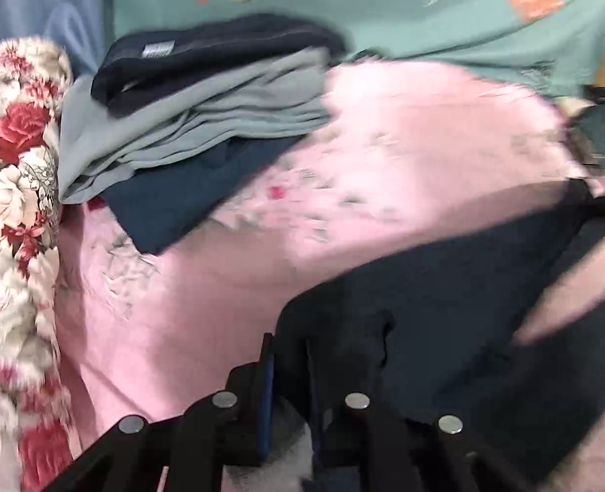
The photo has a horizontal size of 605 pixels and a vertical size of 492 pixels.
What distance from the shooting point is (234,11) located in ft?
1.077

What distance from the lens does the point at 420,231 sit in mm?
296

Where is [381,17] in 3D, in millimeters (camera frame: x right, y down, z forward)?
(129, -364, 371)

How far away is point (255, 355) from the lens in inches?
8.85

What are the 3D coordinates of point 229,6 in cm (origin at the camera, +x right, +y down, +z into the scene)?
(-9.5, -33.9, 32.1)

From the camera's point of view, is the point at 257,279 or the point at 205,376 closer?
the point at 205,376

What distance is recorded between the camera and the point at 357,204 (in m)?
0.303

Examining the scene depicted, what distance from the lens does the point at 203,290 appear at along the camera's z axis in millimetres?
245

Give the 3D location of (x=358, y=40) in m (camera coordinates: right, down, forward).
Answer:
(0.091, -0.324, 0.395)

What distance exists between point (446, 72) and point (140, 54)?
0.475 meters

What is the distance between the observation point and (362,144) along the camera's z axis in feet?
1.132

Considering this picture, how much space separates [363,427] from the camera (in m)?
0.067

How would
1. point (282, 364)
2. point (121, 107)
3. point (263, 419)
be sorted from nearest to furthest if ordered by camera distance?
point (263, 419) < point (282, 364) < point (121, 107)

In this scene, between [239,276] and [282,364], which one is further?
[239,276]

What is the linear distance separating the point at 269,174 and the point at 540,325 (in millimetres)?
333

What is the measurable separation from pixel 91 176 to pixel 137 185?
0.047 m

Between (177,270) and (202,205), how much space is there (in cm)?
6.2

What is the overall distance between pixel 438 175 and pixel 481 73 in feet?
1.118

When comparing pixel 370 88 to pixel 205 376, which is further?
pixel 370 88

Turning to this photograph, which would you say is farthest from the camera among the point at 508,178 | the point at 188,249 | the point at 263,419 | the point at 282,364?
the point at 508,178

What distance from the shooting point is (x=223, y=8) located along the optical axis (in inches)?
12.63

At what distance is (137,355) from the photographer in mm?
213

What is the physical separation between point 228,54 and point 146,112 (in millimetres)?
83
